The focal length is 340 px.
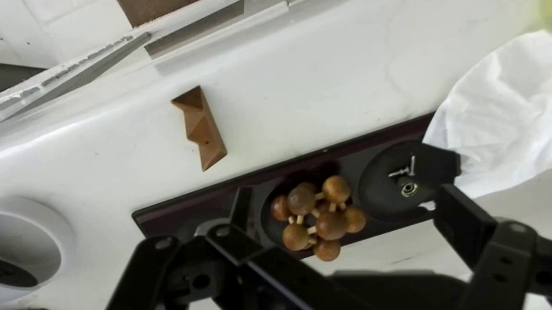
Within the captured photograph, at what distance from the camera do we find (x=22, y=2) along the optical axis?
124.1cm

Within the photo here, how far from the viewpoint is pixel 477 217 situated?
0.125 meters

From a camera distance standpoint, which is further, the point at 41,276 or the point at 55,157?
the point at 41,276

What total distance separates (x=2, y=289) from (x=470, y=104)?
0.408 metres

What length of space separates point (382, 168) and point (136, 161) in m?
0.216

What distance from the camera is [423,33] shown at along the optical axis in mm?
258

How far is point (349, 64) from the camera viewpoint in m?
0.265

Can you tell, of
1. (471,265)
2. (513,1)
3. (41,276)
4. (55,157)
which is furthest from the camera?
(41,276)

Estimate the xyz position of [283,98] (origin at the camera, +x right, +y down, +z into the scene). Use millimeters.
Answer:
(6, -46, 274)

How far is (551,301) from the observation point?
4.45 inches

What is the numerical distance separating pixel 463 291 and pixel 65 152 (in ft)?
0.972

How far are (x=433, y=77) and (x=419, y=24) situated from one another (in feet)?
0.153

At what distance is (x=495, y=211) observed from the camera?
352 millimetres

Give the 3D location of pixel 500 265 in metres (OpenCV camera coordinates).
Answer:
(0.060, 0.029, 0.088)

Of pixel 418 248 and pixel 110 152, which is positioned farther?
pixel 418 248

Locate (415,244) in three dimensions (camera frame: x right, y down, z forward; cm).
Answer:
(15.1, 9.7, 36.2)

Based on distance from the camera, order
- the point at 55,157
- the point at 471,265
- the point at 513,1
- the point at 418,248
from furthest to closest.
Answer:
1. the point at 418,248
2. the point at 55,157
3. the point at 513,1
4. the point at 471,265

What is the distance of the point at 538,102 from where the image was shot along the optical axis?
271 millimetres

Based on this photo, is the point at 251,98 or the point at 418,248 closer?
the point at 251,98

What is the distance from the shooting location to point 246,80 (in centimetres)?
26.5

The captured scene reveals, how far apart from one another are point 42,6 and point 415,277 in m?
1.569

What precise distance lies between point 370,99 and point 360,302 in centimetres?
22.9

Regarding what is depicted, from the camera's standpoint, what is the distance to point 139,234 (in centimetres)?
32.6
